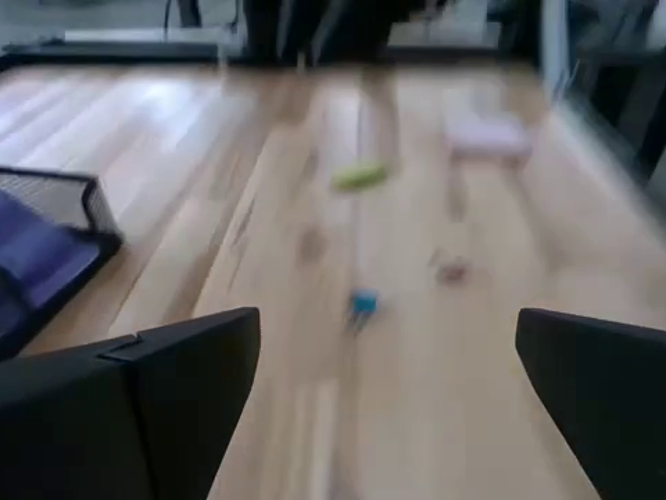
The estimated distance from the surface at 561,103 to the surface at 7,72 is 76.5 cm.
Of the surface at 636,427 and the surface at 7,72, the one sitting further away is the surface at 7,72.
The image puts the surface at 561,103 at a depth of 52.7 cm.
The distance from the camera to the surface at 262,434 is 21.4 cm.
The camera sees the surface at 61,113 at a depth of 54.2 cm.
